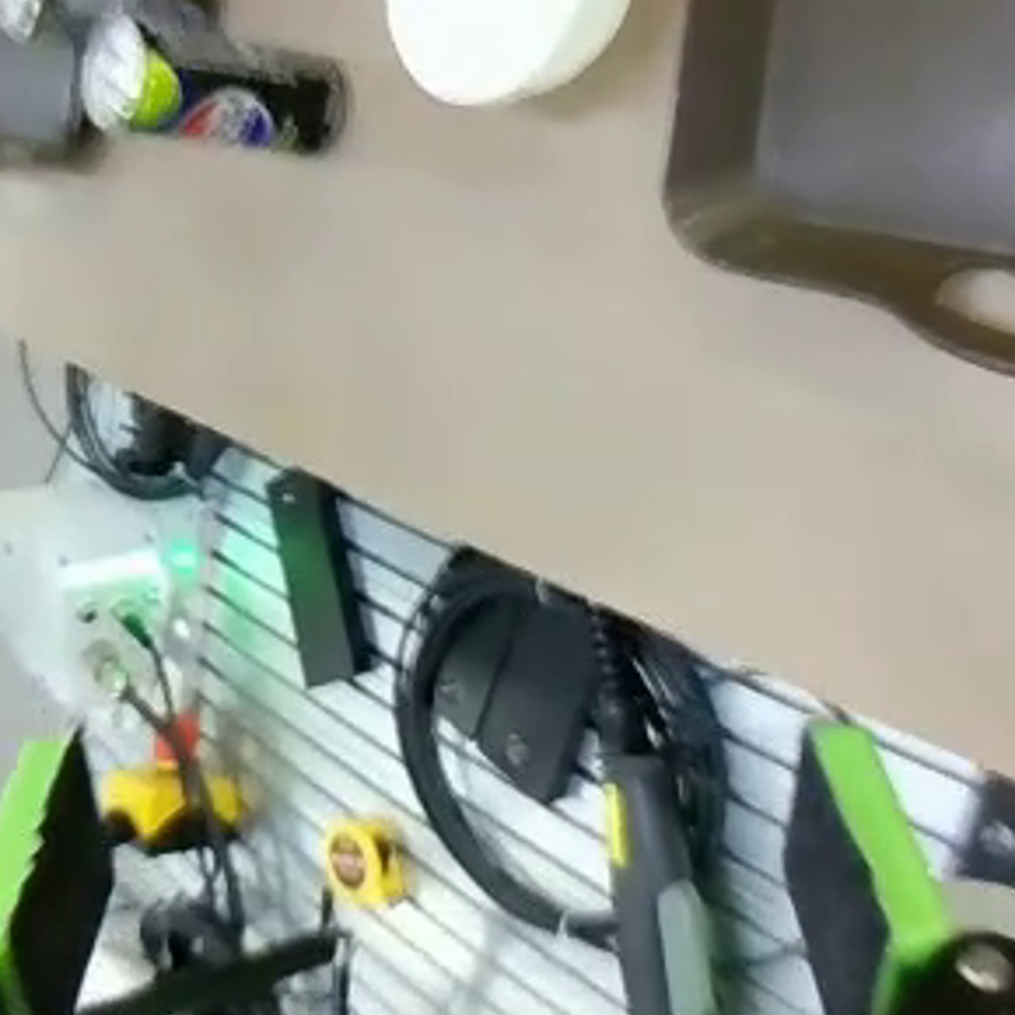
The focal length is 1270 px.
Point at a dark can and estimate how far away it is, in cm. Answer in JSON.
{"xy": [187, 82], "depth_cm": 53.4}
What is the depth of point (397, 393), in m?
0.566
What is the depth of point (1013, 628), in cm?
34.6
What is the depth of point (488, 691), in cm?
71.3
